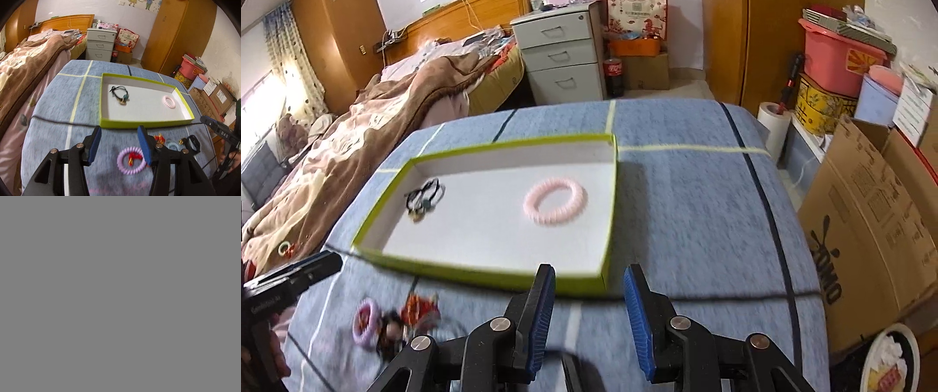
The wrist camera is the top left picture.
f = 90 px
The light blue coil located at (172, 145) sits 0.175 metres from the camera.
The teal bead located at (126, 97) sits 0.233 metres from the camera.
The spot at (137, 82) sits 0.279 metres from the camera.
The spot at (91, 89) sits 0.237 metres from the camera.
